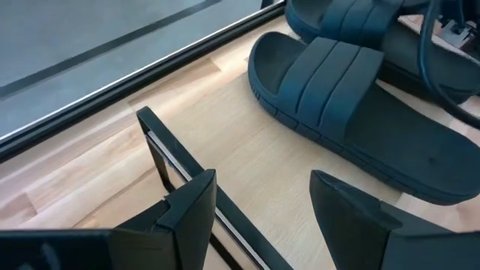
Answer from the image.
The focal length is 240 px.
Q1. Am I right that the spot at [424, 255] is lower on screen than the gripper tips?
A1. Yes

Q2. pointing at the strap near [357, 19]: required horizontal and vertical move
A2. Right 11.4 centimetres, up 8.6 centimetres

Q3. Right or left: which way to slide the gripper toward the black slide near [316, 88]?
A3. Right

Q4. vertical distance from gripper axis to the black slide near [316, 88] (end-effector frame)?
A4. Up 2.4 centimetres

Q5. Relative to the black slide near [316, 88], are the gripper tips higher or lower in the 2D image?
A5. Lower

